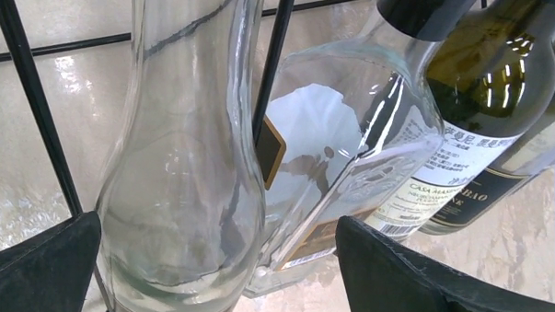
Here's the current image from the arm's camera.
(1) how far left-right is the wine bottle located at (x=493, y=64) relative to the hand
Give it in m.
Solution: Something like 0.130 m right.
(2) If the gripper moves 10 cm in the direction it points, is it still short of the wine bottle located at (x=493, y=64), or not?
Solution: No
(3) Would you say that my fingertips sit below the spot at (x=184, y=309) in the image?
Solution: No.
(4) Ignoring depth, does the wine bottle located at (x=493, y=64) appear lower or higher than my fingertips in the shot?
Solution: In the shot, the wine bottle located at (x=493, y=64) appears higher than the fingertips.
